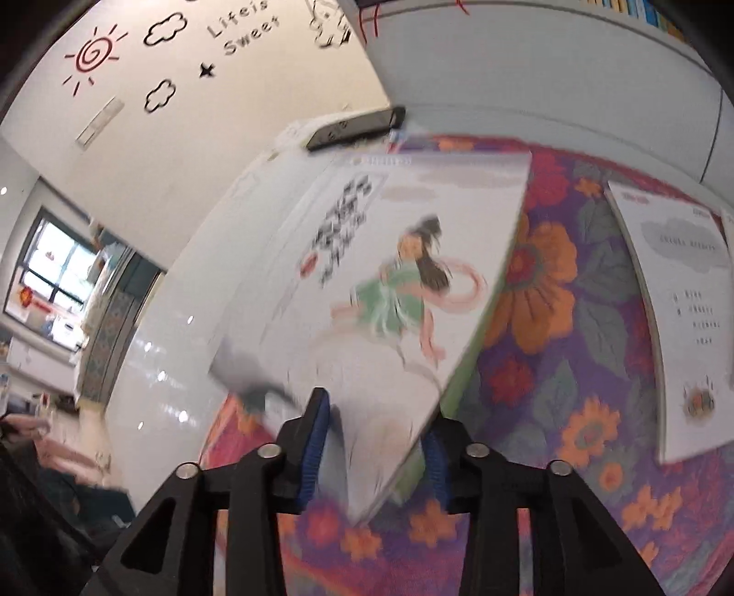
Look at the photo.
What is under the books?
They are on a white table partly covered by a colourful floral cloth.
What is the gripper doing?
It seems to be gripping or turning the cover or pages of an illustrated book.
What is the distance between the camera and the point at 259,99?
98.8 centimeters
The flowered cloth at 569,367 and the point at 161,156: how much farther off is the second one?
65.2 centimeters
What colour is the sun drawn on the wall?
Dark red
